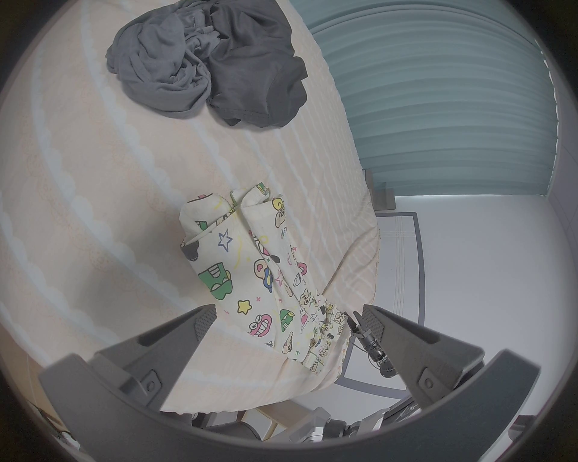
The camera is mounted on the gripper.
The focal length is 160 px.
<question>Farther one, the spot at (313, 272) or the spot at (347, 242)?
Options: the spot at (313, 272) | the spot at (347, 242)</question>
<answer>the spot at (347, 242)</answer>
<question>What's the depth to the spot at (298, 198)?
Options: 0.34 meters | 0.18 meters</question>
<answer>0.34 meters</answer>
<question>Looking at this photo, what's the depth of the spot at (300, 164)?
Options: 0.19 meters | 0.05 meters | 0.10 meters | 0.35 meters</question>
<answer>0.35 meters</answer>
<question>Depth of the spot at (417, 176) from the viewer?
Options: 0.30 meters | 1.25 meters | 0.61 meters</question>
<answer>1.25 meters</answer>
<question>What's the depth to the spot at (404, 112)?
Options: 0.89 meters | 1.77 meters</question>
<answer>0.89 meters</answer>
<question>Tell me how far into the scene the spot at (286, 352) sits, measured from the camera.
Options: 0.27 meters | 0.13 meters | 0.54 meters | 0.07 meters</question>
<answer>0.27 meters</answer>
